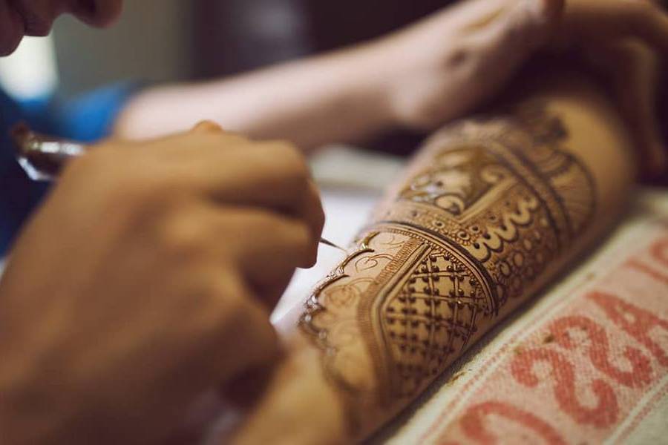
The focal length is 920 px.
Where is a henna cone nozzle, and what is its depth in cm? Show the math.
Position in the image: (57, 155)
Endpoints: (12, 140), (345, 250)
Apparent size = √((345 - 12)² + (250 - 140)²) = 351 px
Physical size ≈ 11.0 cm
Distance = focal length · physical size / apparent size = 920 · 11.0 / 351 = 28.8 cm
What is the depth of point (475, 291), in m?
0.280
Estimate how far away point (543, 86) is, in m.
0.373
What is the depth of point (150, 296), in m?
0.219
